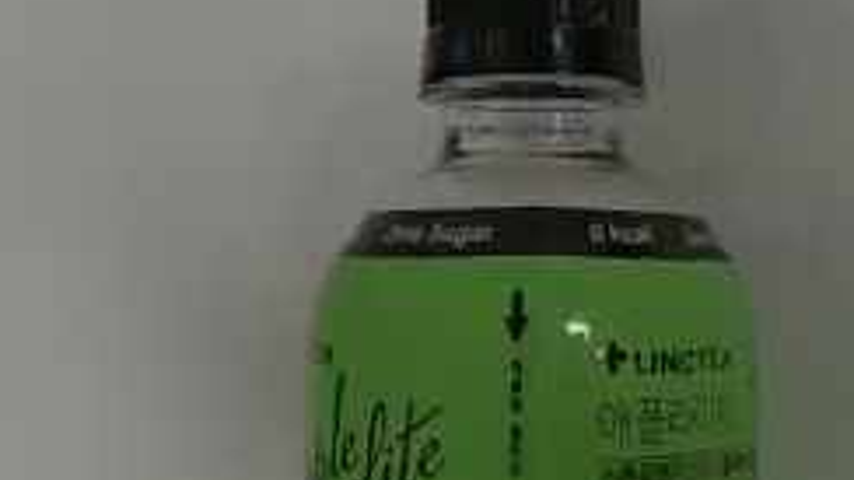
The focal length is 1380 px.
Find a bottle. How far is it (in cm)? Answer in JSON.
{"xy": [533, 450], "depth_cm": 16.6}
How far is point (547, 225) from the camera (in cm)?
17.4
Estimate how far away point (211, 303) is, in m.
0.249
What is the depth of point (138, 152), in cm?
25.4
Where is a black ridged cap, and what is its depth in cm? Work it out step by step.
Pixel: (481, 5)
Edge pixels: (428, 8), (638, 8)
Size in pixels = 638 − 428 = 210 px
Actual size ≈ 2.9 cm
Distance from the camera = focal length × actual size ÷ size in pixels = 1380 × 2.9 ÷ 210 = 19.1 cm
